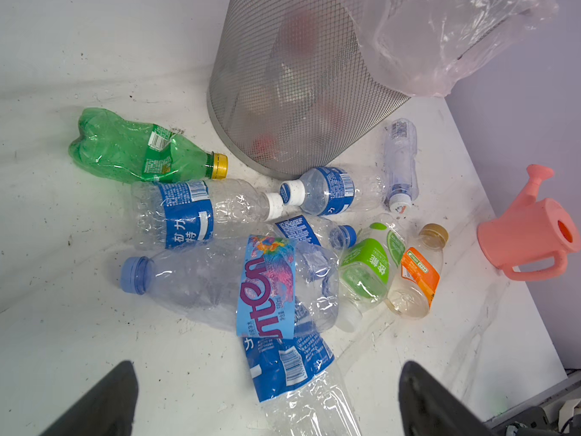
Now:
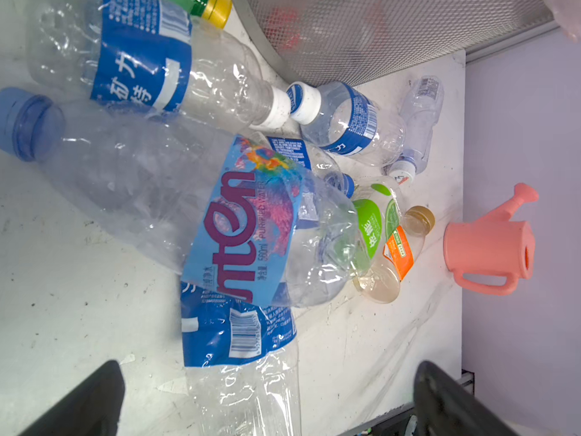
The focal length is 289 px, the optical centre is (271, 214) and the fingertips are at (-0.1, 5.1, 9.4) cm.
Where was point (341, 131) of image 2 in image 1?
[326, 200]
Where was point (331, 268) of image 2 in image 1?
[323, 299]
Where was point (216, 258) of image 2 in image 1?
[252, 315]
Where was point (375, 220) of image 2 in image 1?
[378, 252]
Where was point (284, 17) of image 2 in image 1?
[264, 145]
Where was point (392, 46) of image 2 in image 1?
[349, 123]
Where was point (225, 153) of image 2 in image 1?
[244, 250]
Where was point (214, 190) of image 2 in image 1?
[242, 275]
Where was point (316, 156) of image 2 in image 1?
[317, 222]
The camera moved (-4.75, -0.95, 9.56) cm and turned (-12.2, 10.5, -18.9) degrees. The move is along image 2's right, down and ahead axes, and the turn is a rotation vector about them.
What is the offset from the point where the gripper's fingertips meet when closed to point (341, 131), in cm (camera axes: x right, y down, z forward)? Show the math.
Same point in image 1: (326, 200)
Lens distortion: small
With the camera's turn undone = (326, 200) rotated by (12.2, -10.5, 18.9) degrees = (286, 149)
Parallax in x = 286 - 341 = -55 px
Pixels from centre = 286 - 271 = 15 px
Depth = (focal length · move right - pixels from centre · move ahead) / parallax = (289 · (-4.75) - 15 · 9.56) / (-55) = (-1372.75 - 143.4) / (-55) = -1516.15 / (-55) = 27.6 cm
Right of the camera ≈ 6.6 cm
Down from the camera ≈ -7.3 cm
Offset = (right, down, depth) - fingertips = (6.6, -7.3, 27.6) - (-0.1, 5.1, 9.4) = (6.7, -12.4, 18.2) cm
If I closed now, would that point be between the fingertips? no
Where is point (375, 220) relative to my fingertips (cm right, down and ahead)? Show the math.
Same point in image 1: (378, 252)
Lens distortion: small
With the camera's turn undone = (378, 252) rotated by (12.2, -10.5, 18.9) degrees = (314, 213)
Parallax in x = 314 - 375 = -61 px
Pixels from centre = 314 - 271 = 43 px
Depth = (focal length · move right - pixels from centre · move ahead) / parallax = (289 · (-4.75) - 43 · 9.56) / (-61) = (-1372.75 - 411.08) / (-61) = -1783.83 / (-61) = 29.2 cm
Right of the camera = (x - centre x) · depth / focal length = (375 - 271) · 29.2 / 289 = 10.5 cm
Down from the camera = (y - centre y) · depth / focal length = (220 - 214) · 29.2 / 289 = 0.6 cm
Offset = (right, down, depth) - fingertips = (10.5, 0.6, 29.2) - (-0.1, 5.1, 9.4) = (10.6, -4.5, 19.8) cm
If I closed now, would that point be between the fingertips? no
